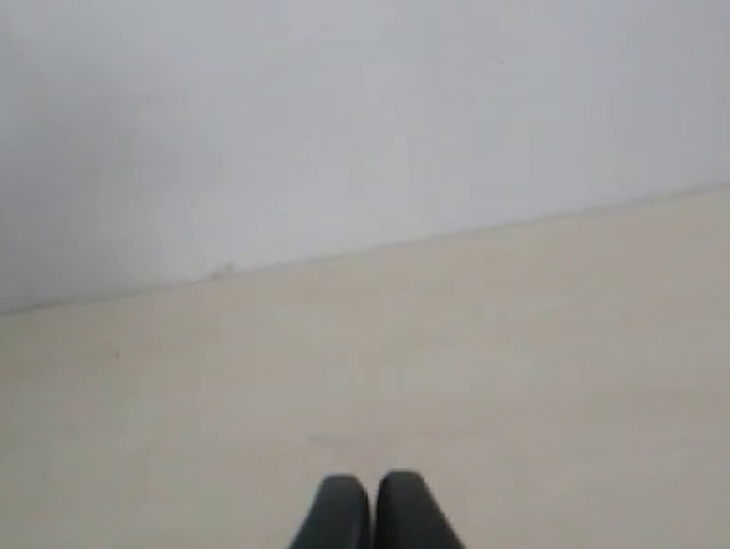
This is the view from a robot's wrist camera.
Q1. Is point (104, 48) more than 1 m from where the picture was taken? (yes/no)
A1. no

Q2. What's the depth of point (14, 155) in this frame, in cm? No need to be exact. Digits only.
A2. 69

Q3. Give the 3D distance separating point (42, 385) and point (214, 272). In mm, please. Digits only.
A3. 153

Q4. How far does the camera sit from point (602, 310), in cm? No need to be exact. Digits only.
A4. 54

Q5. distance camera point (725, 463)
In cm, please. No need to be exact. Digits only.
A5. 41

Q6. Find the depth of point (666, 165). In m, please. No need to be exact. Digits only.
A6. 0.65

